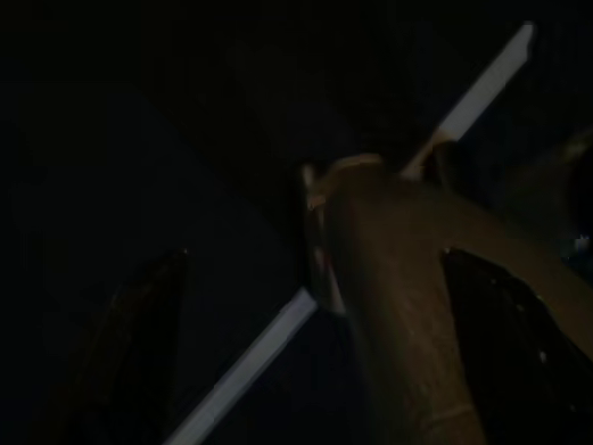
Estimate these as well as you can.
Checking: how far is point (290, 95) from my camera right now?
Somewhere near 592 mm.
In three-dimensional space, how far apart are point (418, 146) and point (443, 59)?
My estimate is 120 mm.
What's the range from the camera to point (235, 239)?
612 mm.
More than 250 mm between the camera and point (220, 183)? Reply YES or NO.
YES
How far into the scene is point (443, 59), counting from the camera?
The camera is 615 mm from point (443, 59).
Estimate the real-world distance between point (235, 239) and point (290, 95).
The distance is about 204 mm.
